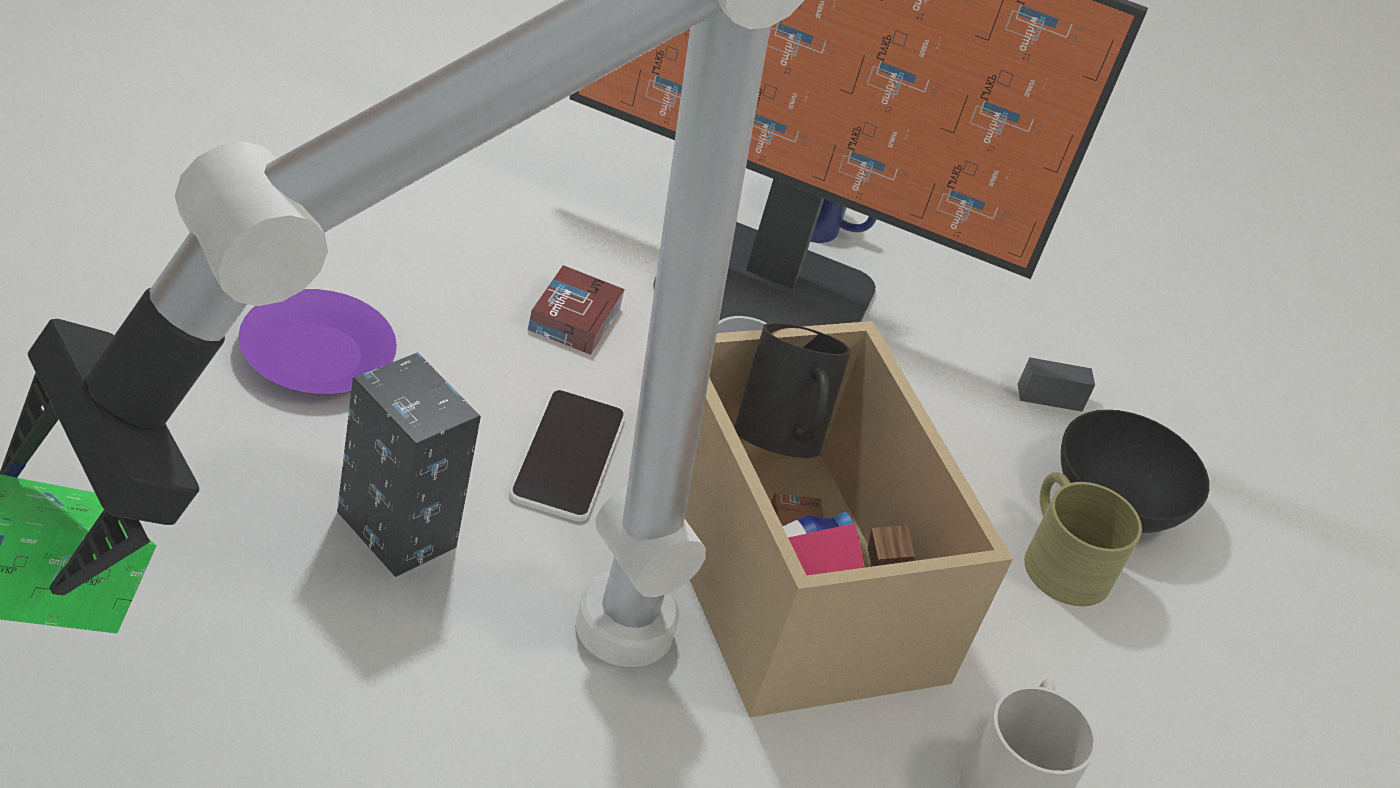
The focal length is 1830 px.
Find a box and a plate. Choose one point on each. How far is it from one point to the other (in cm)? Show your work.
Box: at (576, 309), depth ~ 186.7 cm
Plate: at (316, 341), depth ~ 178.7 cm
Offset in the image plane ~ 25.1 cm
Depth offset = 186.7 - 178.7 = 8.0 cm
Straight-line distance = sqrt(offset in the image plane**2 + depth offset**2) = sqrt(25.1**2 + 8.0**2) = 26.3 cm
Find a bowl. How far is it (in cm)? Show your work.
Position in the image: (1137, 465)
Edge pixels: (1071, 422), (1197, 509)
Span in pixels = sqrt((1197 - 1071)**2 + (509 - 422)**2) = 153 px
Real span ~ 15.2 cm
Depth = focal length * real span / span in pixels = 1830 * 15.2 / 153 = 181.8 cm
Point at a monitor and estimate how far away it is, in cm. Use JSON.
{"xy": [901, 132], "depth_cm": 182.5}
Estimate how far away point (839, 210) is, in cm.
206.3
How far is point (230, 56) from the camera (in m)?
2.11
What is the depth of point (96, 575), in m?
1.11
